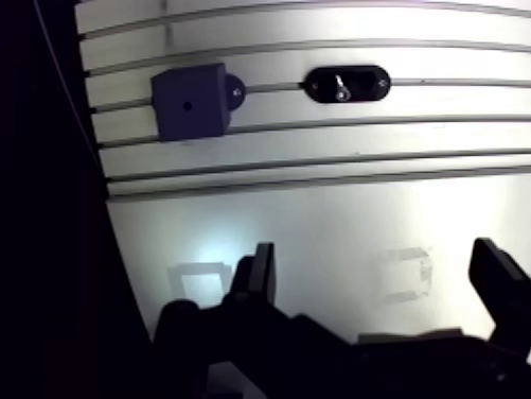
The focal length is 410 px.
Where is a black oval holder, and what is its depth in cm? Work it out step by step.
Pixel: (347, 83)
Edge pixels: (301, 85), (390, 82)
Apparent span = sqrt((390 - 301)^2 + (85 - 82)^2) = 89 px
True span: about 10.8 cm
Distance from the camera = focal length * true span / apparent span = 410 * 10.8 / 89 = 49.8 cm
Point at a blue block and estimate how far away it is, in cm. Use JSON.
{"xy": [190, 100], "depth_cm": 41.5}
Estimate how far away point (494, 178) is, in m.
0.537
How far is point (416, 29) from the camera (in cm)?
45.8
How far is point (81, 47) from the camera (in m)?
0.441
